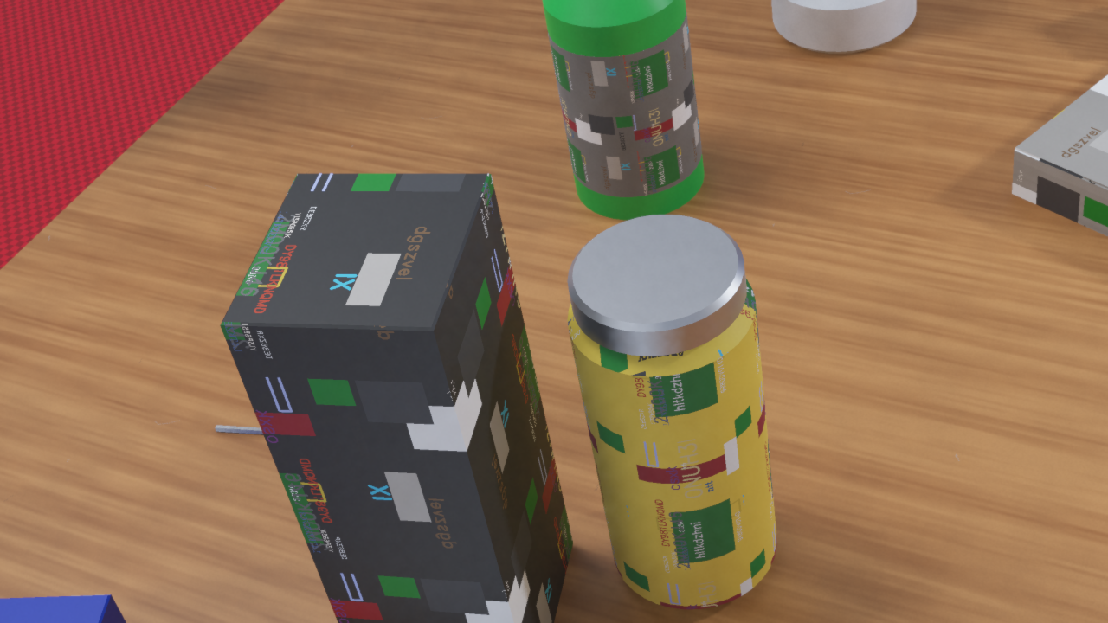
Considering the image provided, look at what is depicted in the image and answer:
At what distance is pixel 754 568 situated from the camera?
1.995 ft

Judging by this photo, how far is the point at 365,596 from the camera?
22.55 inches

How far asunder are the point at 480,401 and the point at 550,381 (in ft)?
0.68

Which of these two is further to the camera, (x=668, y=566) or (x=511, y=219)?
(x=511, y=219)

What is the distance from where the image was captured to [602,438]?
566mm

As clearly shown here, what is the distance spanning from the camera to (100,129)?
7.527 ft

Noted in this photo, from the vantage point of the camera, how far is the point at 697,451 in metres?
0.55

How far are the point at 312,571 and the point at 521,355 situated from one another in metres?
0.16

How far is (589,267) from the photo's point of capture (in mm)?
543

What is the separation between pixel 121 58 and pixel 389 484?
205.7 centimetres

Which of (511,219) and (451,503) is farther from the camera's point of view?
(511,219)

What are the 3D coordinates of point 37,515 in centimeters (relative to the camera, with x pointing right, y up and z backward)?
(-23.3, -9.2, -71.2)

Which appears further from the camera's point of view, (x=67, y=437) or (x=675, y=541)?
(x=67, y=437)

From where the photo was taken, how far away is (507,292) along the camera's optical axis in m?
0.55

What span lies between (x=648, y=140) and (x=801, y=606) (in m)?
0.26

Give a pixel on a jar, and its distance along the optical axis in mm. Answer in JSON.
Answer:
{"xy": [675, 407], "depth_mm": 537}

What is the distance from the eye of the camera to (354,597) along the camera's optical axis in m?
0.57

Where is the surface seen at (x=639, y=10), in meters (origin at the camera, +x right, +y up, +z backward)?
(0.039, 0.139, -0.727)
